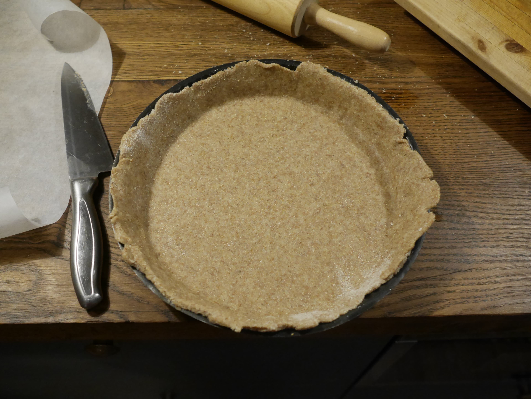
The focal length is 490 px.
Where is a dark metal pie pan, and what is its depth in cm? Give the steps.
Location: (368, 297)
Edges: (204, 70), (355, 316)
Size in pixels = √((355 − 204)² + (316 − 70)²) = 289 px
True size ≈ 23.3 cm
Depth = focal length × true size / size in pixels = 490 × 23.3 / 289 = 39.5 cm
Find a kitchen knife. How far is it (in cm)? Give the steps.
Location: (84, 184)
Edges: (65, 62), (91, 307)
Size in pixels = √((91 − 65)² + (307 − 62)²) = 246 px
True size ≈ 24.1 cm
Depth = focal length × true size / size in pixels = 490 × 24.1 / 246 = 48.0 cm
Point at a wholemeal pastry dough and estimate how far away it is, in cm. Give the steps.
Location: (269, 195)
Edges: (113, 198), (437, 193)
Size in pixels = √((437 − 113)² + (198 − 193)²) = 324 px
True size ≈ 30.3 cm
Depth = focal length × true size / size in pixels = 490 × 30.3 / 324 = 45.8 cm
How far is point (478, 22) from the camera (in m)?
0.552
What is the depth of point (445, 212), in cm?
48.6
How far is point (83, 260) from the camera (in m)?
0.431
